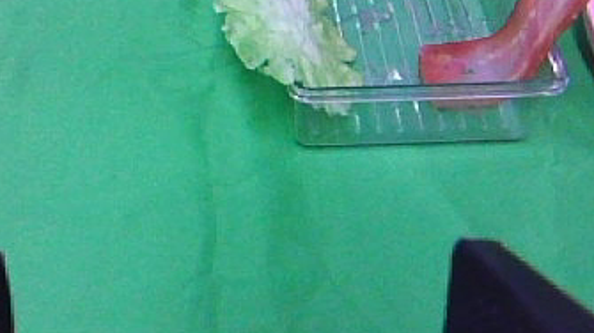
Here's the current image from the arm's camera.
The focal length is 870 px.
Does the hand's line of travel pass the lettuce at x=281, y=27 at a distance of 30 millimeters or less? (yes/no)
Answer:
no
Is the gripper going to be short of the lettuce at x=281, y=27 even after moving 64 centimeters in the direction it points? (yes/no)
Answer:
no
